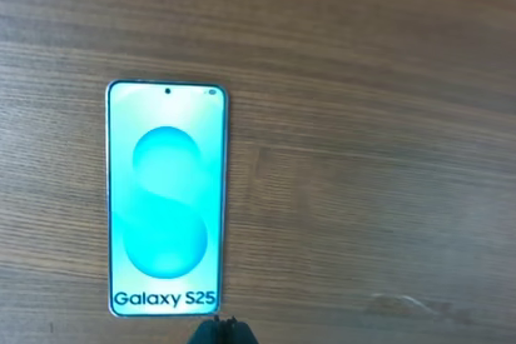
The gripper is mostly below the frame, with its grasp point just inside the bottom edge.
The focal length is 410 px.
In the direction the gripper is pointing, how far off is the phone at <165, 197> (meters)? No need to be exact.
0.15 meters
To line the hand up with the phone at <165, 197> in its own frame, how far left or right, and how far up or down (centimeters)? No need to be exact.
left 4 centimeters; down 4 centimeters
